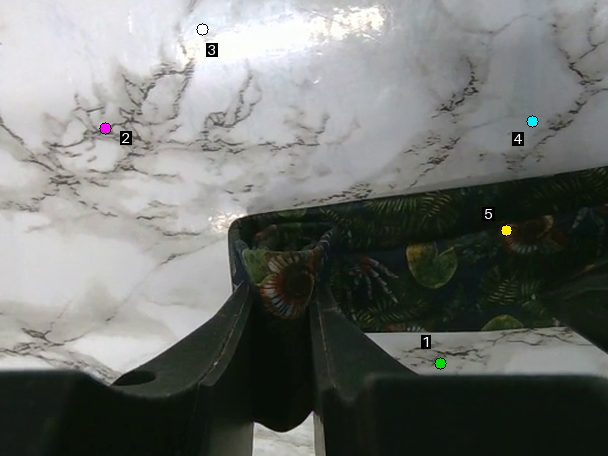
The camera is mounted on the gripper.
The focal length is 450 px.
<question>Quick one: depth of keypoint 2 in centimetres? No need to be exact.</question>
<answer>About 19 centimeters</answer>
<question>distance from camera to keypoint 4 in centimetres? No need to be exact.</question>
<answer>About 15 centimeters</answer>
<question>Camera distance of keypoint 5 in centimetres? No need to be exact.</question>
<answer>About 16 centimeters</answer>
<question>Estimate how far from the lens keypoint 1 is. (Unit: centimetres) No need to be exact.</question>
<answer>About 19 centimeters</answer>
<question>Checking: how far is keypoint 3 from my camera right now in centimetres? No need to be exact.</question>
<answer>About 17 centimeters</answer>
